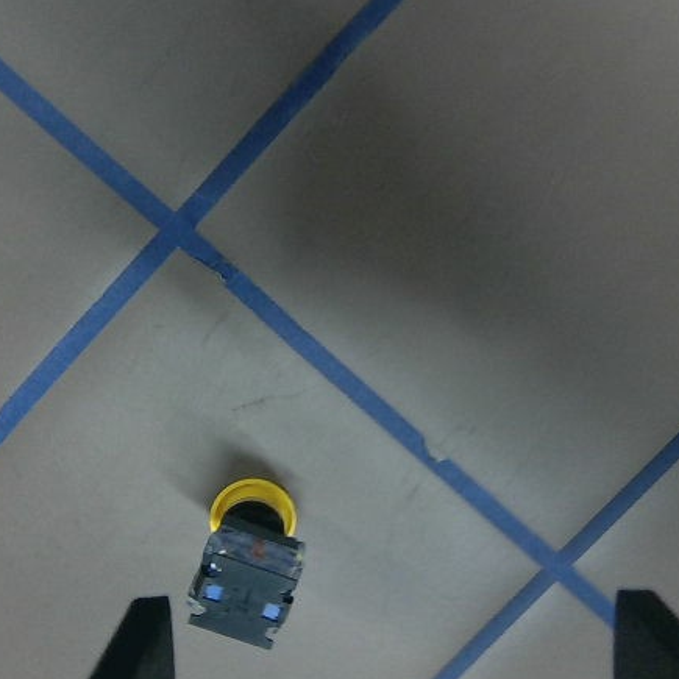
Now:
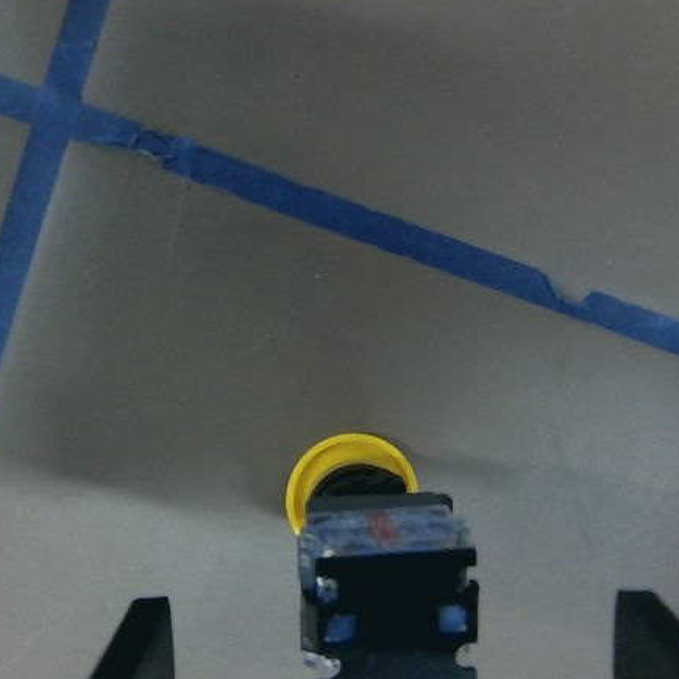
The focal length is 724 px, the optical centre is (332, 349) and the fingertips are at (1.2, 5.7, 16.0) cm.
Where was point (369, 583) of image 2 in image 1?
[237, 576]
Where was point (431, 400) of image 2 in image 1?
[324, 482]
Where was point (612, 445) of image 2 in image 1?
[423, 554]
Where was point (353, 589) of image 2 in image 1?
[228, 575]
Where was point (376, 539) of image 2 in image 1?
[250, 554]
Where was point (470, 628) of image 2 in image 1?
[279, 620]
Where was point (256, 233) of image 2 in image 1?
[261, 344]
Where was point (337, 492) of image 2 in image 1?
[244, 517]
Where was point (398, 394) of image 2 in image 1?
[306, 470]
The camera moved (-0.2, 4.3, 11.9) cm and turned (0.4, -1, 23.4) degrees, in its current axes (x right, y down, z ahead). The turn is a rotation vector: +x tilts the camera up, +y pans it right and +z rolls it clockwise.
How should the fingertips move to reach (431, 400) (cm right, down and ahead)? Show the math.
In image 1: (324, 482)
Lens distortion: small
Without the rotation = (324, 482) rotated by (-0.4, 1, -23.4) degrees = (391, 477)
Disparity in y = 477 - 400 = 77 px
Pixels from centre = 477 - 349 = 128 px
Depth = (focal length * move down - pixels from centre * move ahead) / disparity = (724 * 4.3 - 128 * 11.9) / 77 = (3113.2 - 1523.2) / 77 = 1590 / 77 = 20.6 cm
Right of the camera = (x - centre x) * depth / focal length = (431 - 332) * 20.6 / 724 = 2.8 cm
Down from the camera = (y - centre y) * depth / focal length = (400 - 349) * 20.6 / 724 = 1.5 cm
Offset = (right, down, depth) - fingertips = (2.8, 1.5, 20.6) - (1.2, 5.7, 16.0) = (1.6, -4.2, 4.6) cm
If I closed now, would that point be between the fingertips? no
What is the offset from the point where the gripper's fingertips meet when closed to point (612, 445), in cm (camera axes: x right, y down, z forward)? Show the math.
In image 1: (423, 554)
Lens distortion: small
Without the rotation = (423, 554) rotated by (-0.4, 1, -23.4) degrees = (511, 504)
Disparity in x = 511 - 612 = -101 px
Pixels from centre = 511 - 332 = 179 px
Depth = (focal length * move right - pixels from centre * move ahead) / disparity = (724 * (-0.2) - 179 * 11.9) / (-101) = (-144.8 - 2130.1) / (-101) = -2274.9 / (-101) = 22.5 cm
Right of the camera = (x - centre x) * depth / focal length = (612 - 332) * 22.5 / 724 = 8.7 cm
Down from the camera = (y - centre y) * depth / focal length = (445 - 349) * 22.5 / 724 = 3.0 cm
Offset = (right, down, depth) - fingertips = (8.7, 3.0, 22.5) - (1.2, 5.7, 16.0) = (7.5, -2.7, 6.5) cm
If I closed now, would that point be between the fingertips? no
